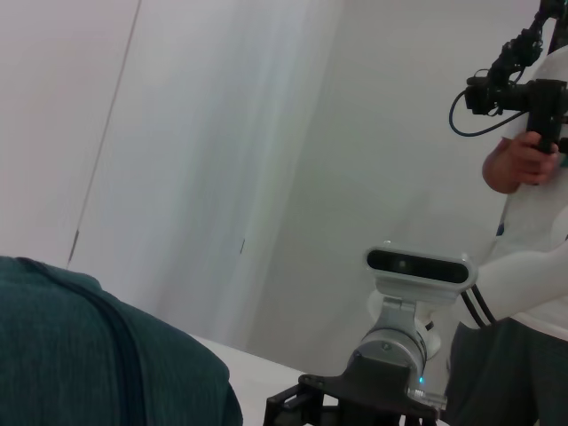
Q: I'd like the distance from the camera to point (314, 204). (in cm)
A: 173.7 cm
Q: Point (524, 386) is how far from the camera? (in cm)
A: 108.1 cm
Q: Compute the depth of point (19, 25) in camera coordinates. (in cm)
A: 53.4 cm
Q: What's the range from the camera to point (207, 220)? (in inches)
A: 44.5 in
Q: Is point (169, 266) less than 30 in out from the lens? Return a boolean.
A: False
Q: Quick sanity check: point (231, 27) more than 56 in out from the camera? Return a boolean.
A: False
